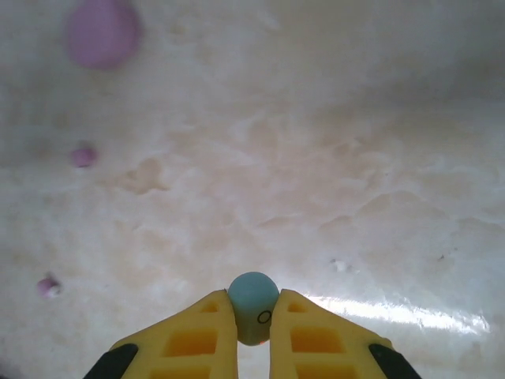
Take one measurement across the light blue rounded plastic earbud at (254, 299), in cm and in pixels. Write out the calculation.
True span ≈ 1.9 cm
Edges: (248, 272), (264, 340)
Apparent span = √((264 − 248)² + (340 − 272)²) = 70 px
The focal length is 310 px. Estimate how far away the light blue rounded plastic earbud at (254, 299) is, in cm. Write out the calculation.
Depth = focal length × true span ÷ apparent span = 310 × 1.9 ÷ 70 = 8.4 cm
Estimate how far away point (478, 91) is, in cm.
13.8
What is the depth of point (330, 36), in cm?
16.4
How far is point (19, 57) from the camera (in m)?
0.30
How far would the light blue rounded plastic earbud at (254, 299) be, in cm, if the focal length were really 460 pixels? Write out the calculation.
Depth = focal length × true span ÷ apparent span = 460 × 1.9 ÷ 70 = 12.5 cm
